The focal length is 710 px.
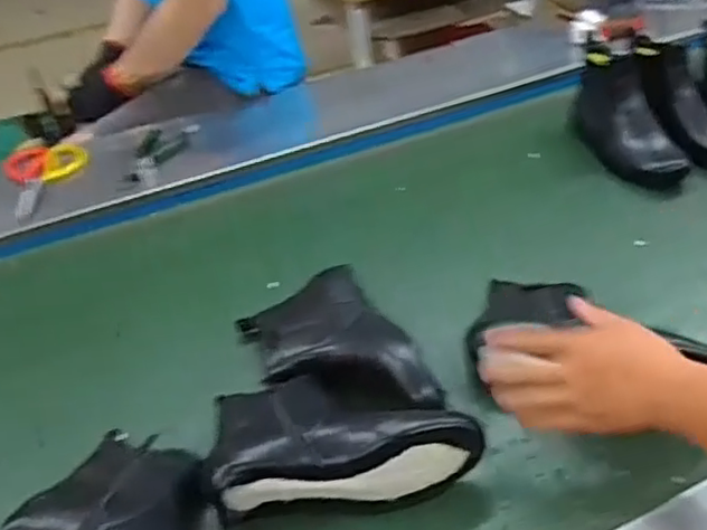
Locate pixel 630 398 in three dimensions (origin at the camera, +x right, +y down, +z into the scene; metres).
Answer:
(0.237, 0.115, 0.583)

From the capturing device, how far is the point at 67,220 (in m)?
1.175

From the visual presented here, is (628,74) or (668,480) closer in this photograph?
(668,480)

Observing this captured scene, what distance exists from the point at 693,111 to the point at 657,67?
89 mm

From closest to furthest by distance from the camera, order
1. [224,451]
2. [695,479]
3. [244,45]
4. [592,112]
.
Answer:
[695,479], [224,451], [592,112], [244,45]

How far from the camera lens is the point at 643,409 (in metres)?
0.574

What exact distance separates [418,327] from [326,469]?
23.5 cm

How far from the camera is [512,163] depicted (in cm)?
110.6

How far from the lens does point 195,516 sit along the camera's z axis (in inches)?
25.89

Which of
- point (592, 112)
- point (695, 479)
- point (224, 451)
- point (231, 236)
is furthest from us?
point (592, 112)

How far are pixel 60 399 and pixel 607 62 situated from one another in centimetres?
91.5

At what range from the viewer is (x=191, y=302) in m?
0.983

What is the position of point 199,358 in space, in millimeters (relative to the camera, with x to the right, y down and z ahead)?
(-209, 129, 993)

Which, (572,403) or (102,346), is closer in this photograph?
(572,403)

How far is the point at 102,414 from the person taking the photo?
98.8 cm

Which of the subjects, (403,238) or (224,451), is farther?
(403,238)

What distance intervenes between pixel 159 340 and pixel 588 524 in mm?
625

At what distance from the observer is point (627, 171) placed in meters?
1.048

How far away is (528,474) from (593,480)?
6.2 centimetres

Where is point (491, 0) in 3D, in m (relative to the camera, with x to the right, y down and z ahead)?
(0.414, -0.785, 2.124)

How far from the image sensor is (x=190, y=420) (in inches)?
39.37

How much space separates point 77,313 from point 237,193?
26.4cm

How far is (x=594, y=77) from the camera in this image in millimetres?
1093
